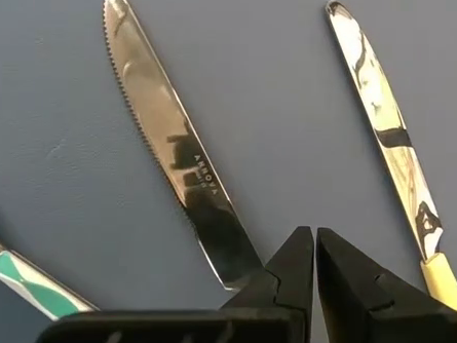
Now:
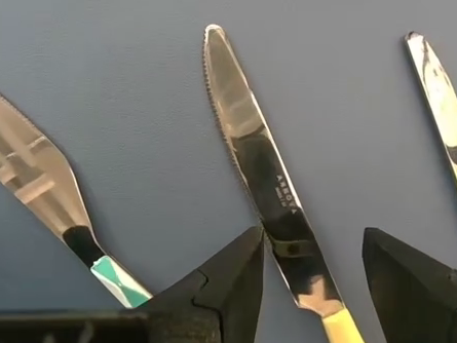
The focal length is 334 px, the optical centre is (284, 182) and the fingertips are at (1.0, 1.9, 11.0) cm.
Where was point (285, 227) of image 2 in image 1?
[205, 208]
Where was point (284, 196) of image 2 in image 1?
[204, 176]
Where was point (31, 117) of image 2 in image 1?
out of view
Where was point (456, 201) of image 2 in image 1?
[386, 182]
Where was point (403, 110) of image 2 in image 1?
[328, 89]
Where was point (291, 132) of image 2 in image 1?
[208, 111]
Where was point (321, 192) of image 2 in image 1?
[244, 171]
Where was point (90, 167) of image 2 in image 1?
out of view
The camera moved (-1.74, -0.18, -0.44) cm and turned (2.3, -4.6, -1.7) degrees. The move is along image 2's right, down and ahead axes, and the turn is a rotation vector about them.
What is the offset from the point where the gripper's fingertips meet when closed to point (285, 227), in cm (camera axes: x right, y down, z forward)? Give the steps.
In image 1: (205, 208)
Lens distortion: small
With the camera's turn undone = (205, 208) rotated by (-2.3, 4.6, 1.7) degrees = (232, 219)
Shift in x = 232 − 285 = -53 px
Pixels from centre = 232 − 284 = -52 px
Depth = (focal length × move right − pixels from centre × move ahead) ÷ shift = (334 × (-1.74) − (-52) × (-0.44)) ÷ (-53) = (-581.16 − 22.88) ÷ (-53) = -604.04 ÷ (-53) = 11.4 cm
Right of the camera = (x − centre x) × depth ÷ focal length = (285 − 284) × 11.4 ÷ 334 = 0.0 cm
Down from the camera = (y − centre y) × depth ÷ focal length = (227 − 182) × 11.4 ÷ 334 = 1.5 cm
From the fingertips = (right, down, depth) − fingertips = (0.0, 1.5, 11.4) − (1.0, 1.9, 11.0) = (-1.0, -0.4, 0.4) cm
Is that point where the fingertips would close? maybe
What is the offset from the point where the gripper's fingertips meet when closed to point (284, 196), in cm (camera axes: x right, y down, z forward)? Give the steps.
In image 1: (204, 176)
Lens distortion: small
With the camera's turn undone = (204, 176) rotated by (-2.3, 4.6, 1.7) degrees = (232, 187)
Shift in x = 232 − 284 = -52 px
Pixels from centre = 232 − 284 = -52 px
Depth = (focal length × move right − pixels from centre × move ahead) ÷ shift = (334 × (-1.74) − (-52) × (-0.44)) ÷ (-52) = (-581.16 − 22.88) ÷ (-52) = -604.04 ÷ (-52) = 11.6 cm
Right of the camera = (x − centre x) × depth ÷ focal length = (284 − 284) × 11.6 ÷ 334 = 0.0 cm
Down from the camera = (y − centre y) × depth ÷ focal length = (196 − 182) × 11.6 ÷ 334 = 0.5 cm
From the fingertips = (right, down, depth) − fingertips = (0.0, 0.5, 11.6) − (1.0, 1.9, 11.0) = (-1.0, -1.4, 0.6) cm
Is that point where the fingertips would close? maybe
